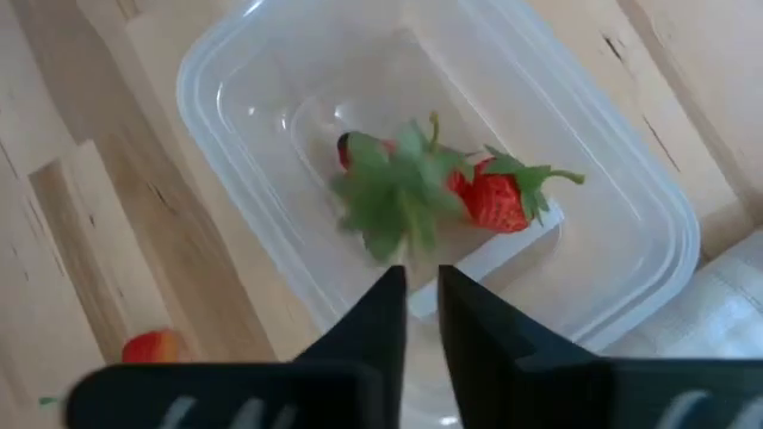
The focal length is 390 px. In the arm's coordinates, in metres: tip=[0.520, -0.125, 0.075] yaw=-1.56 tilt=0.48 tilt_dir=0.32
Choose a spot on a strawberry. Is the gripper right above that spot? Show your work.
Strawberry: pixel (504, 200)
Where the gripper would land: (438, 270)
Gap right in the image ~ 0.027 m
Gap up in the image ~ 0.029 m
Image right, in the arm's axes = (cos(yaw), sin(yaw)) = (cos(-1.56), sin(-1.56)) = (0.011, -1.000)
Image up, in the arm's axes = (-sin(yaw), cos(yaw)) = (1.000, 0.011)
Move = gap right * image right + gap up * image up = 0.027 * (0.011, -1.000) + 0.029 * (1.000, 0.011) = (0.029, -0.027) m
Goal = tip + move = (0.520, -0.125) + (0.029, -0.027) = (0.549, -0.152) m
Distance to move = sqrt(0.029**2 + (-0.027)**2) = 0.040 m
Lined up (within 0.02 m)? 0.040 >= 0.02, so no
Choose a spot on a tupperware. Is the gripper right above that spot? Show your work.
Tupperware: pixel (311, 69)
Where the gripper would land: (438, 270)
Gap right in the image ~ -0.062 m
Gap up in the image ~ 0.100 m
Image right, in the arm's axes = (cos(yaw), sin(yaw)) = (cos(-1.56), sin(-1.56)) = (0.011, -1.000)
Image up, in the arm's axes = (-sin(yaw), cos(yaw)) = (1.000, 0.011)
Move = gap right * image right + gap up * image up = -0.062 * (0.011, -1.000) + 0.100 * (1.000, 0.011) = (0.099, 0.063) m
Goal = tip + move = (0.520, -0.125) + (0.099, 0.063) = (0.619, -0.062) m
Distance to move = sqrt(0.099**2 + 0.063**2) = 0.117 m
Lined up (within 0.02 m)? 0.117 >= 0.02, so no
